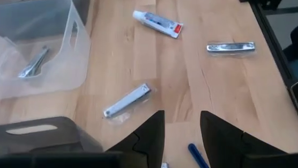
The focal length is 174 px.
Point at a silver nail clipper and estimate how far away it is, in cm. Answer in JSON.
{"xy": [127, 100], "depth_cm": 27.0}
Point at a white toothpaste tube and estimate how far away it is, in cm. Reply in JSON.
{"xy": [158, 22], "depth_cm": 33.8}
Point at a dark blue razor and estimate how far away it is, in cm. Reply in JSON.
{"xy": [201, 162], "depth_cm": 22.7}
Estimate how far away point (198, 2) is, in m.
0.376
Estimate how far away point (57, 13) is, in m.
0.313
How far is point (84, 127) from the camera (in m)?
0.266
